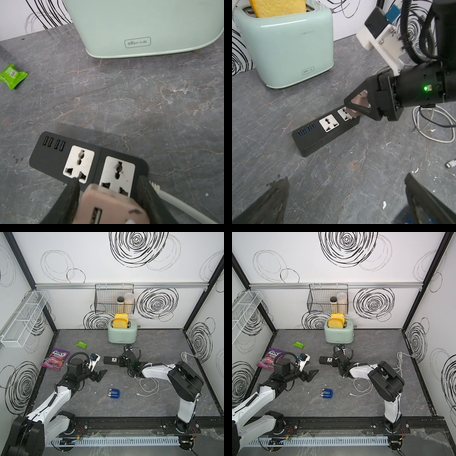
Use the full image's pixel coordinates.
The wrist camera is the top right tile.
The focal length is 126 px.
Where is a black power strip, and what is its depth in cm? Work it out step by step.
Pixel: (323, 133)
Opposite edges: (319, 117), (333, 139)
Size in pixels = √((333 − 319)² + (139 − 117)²) = 26 px
Real size ≈ 5.6 cm
Distance = focal length × real size ÷ size in pixels = 126 × 5.6 ÷ 26 = 27.1 cm
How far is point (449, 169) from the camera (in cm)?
27.0
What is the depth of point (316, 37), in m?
0.33
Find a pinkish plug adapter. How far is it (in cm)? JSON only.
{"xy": [358, 103], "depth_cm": 23.0}
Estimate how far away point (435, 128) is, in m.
0.33
